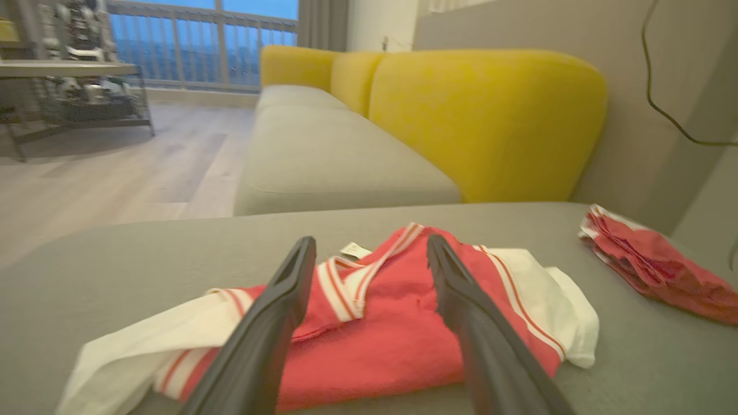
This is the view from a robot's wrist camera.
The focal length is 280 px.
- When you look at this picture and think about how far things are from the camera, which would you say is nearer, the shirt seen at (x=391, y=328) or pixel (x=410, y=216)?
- The nearer one is the shirt seen at (x=391, y=328).
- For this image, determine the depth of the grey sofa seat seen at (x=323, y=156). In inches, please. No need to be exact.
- Around 31 inches.
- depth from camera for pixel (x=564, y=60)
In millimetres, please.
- Maybe 606 millimetres.
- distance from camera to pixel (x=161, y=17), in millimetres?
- Around 2669 millimetres.
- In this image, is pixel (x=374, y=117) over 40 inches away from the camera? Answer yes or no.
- Yes.
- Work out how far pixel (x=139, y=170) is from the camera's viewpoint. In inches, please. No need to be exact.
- It's roughly 54 inches from the lens.
